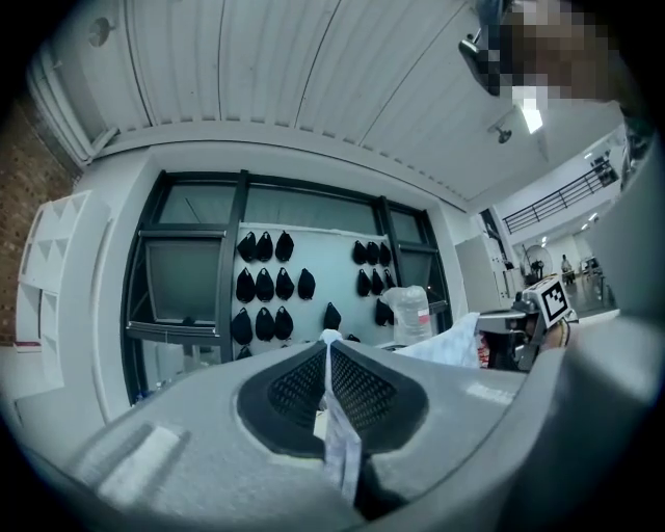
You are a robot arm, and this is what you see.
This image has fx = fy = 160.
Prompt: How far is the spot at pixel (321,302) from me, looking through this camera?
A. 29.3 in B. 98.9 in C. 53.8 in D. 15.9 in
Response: C. 53.8 in

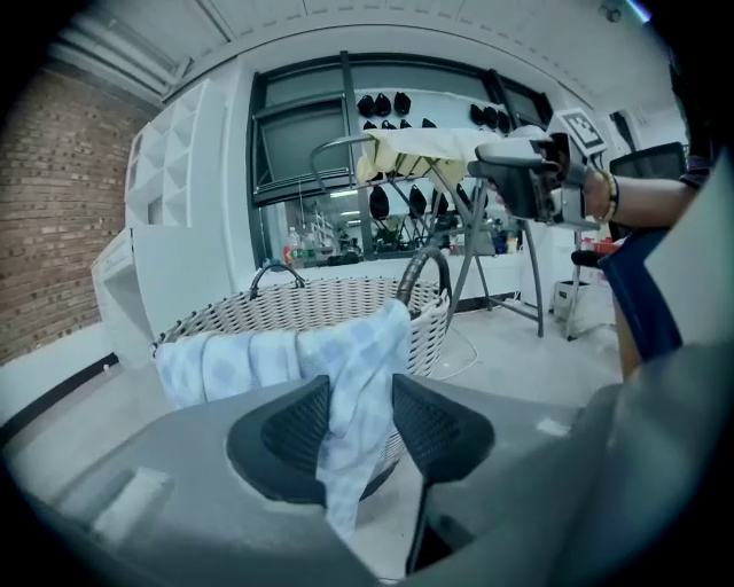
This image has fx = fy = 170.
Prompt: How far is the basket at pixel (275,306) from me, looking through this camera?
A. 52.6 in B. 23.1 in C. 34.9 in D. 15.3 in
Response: D. 15.3 in

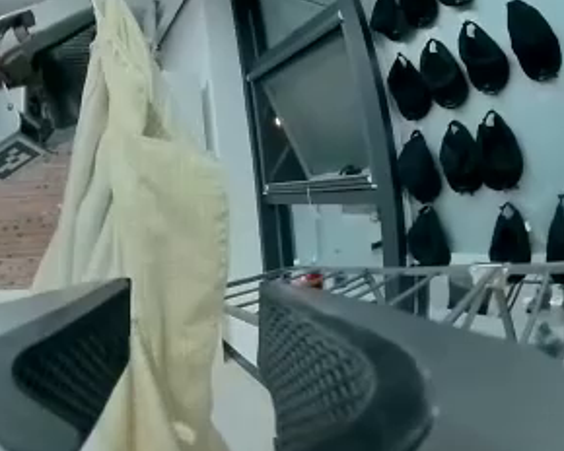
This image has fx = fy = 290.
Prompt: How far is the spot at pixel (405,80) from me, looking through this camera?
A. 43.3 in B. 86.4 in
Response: A. 43.3 in

